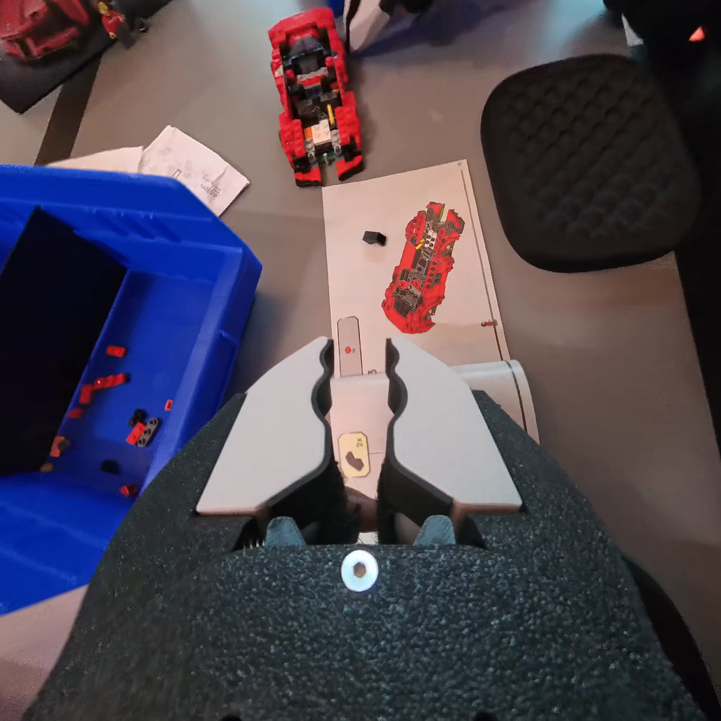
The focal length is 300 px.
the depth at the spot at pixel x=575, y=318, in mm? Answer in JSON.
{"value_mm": 213}
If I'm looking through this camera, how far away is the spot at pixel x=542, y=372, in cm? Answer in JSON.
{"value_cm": 20.7}
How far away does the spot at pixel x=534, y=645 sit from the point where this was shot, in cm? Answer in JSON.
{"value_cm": 4.2}
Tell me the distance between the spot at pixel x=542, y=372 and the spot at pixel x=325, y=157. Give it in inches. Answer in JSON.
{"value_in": 10.1}
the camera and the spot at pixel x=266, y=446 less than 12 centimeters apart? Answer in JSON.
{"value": true}
